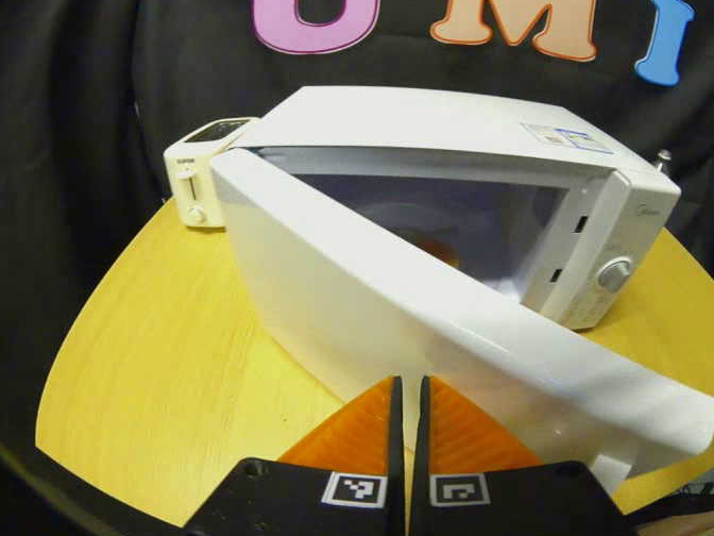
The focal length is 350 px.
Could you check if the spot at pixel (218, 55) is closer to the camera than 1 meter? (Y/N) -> Y
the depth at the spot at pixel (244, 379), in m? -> It's roughly 0.351 meters from the lens.
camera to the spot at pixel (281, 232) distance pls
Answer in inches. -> The camera is 7.5 inches from the spot at pixel (281, 232).
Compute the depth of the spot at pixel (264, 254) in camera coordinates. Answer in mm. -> Depth: 235 millimeters.
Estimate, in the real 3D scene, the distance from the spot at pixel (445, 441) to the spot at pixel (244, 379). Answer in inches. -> Just about 12.2 inches.
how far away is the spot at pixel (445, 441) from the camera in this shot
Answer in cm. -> Estimated at 9.5 centimeters.
